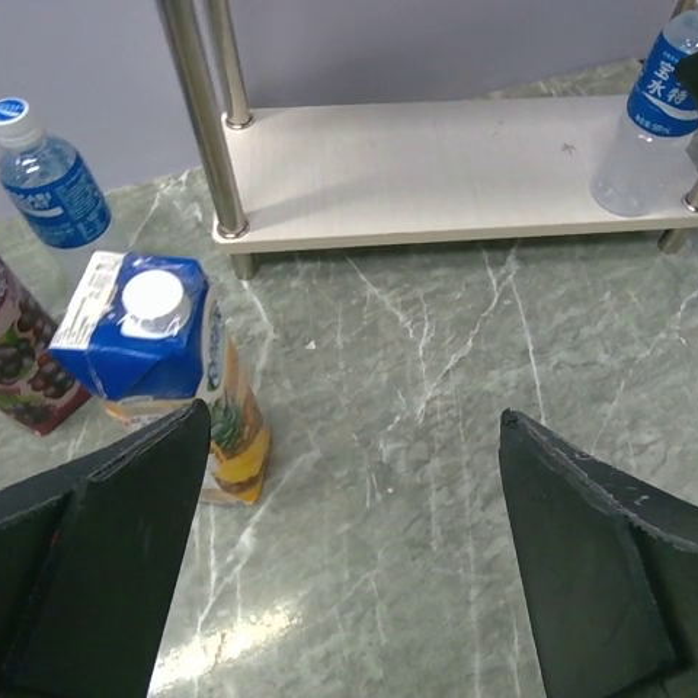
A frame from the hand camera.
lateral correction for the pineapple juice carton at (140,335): Left.
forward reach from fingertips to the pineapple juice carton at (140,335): 10 centimetres.
